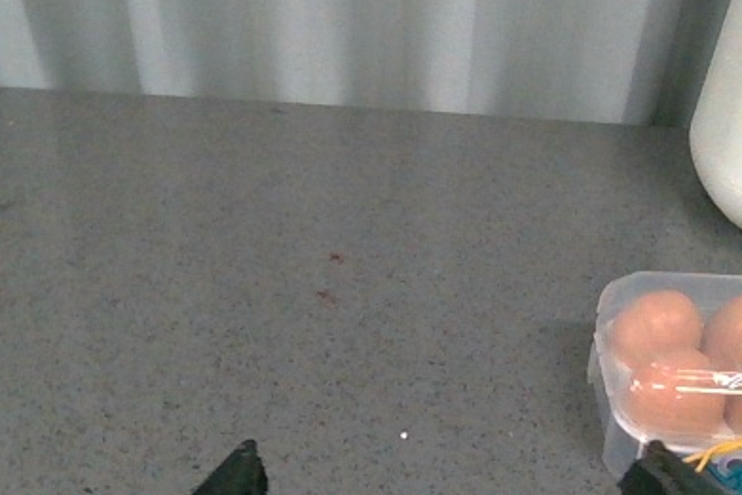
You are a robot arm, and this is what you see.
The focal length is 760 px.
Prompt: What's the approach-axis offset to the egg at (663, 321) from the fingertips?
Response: ~22.6 cm

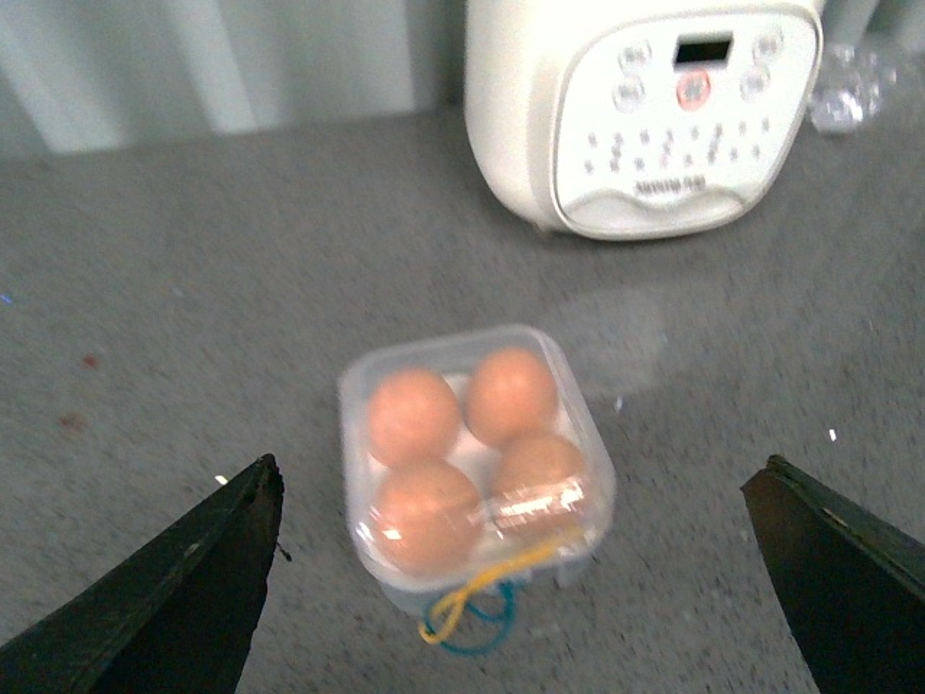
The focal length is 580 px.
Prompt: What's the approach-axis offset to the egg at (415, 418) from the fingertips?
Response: ~10.4 cm

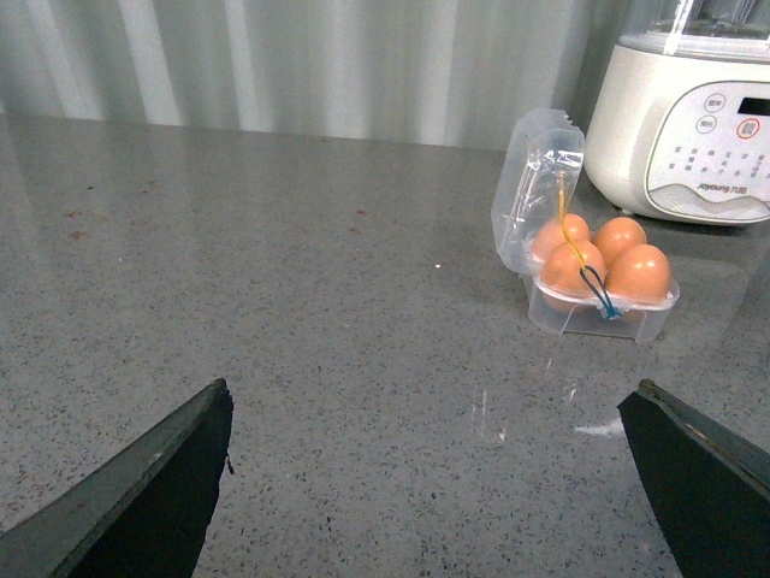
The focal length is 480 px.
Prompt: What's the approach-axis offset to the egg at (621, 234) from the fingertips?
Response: ~25.6 cm

